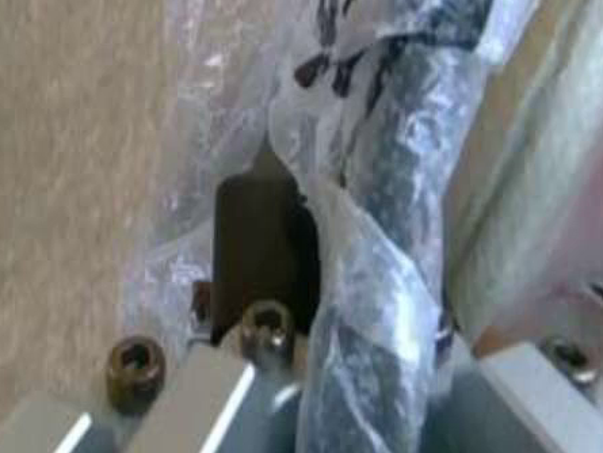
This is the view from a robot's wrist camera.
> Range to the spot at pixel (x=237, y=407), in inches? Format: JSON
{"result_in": 3.4}
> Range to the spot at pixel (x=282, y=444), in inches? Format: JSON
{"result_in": 3.9}
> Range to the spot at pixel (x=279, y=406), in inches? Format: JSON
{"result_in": 3.8}
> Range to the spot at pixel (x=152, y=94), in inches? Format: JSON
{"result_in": 16.4}
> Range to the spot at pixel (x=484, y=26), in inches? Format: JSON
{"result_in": 3.6}
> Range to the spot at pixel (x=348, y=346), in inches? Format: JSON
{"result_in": 3.6}
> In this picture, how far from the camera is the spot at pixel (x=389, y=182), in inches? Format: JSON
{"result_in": 3.7}
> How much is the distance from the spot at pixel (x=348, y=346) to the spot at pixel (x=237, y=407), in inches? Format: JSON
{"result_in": 0.6}
